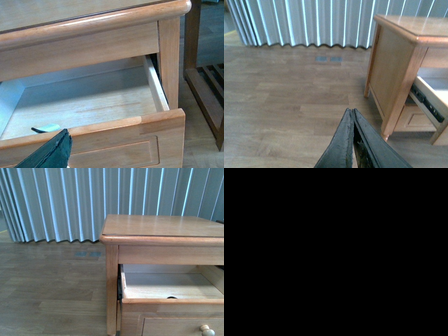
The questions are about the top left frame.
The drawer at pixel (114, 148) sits 19.8 centimetres from the gripper's fingertips.
